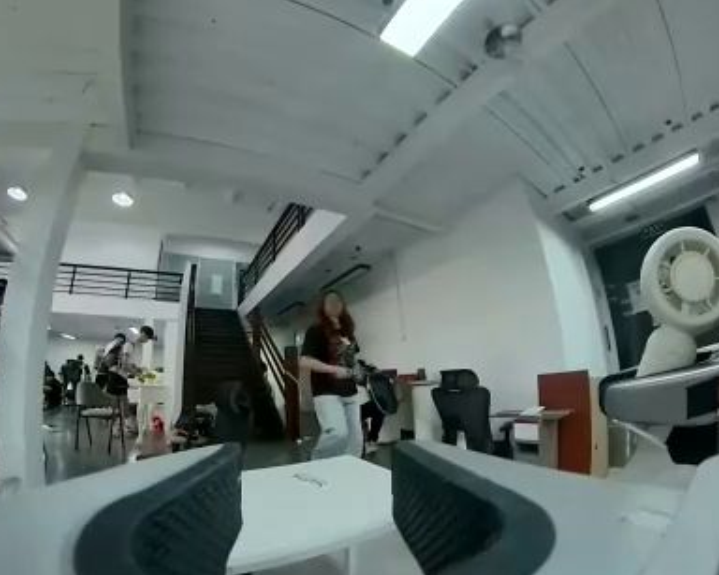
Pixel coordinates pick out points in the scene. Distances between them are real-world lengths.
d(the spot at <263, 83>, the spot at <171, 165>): 2.9 feet
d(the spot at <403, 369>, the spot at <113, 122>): 13.0 feet
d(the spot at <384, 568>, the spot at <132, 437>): 11.9 feet
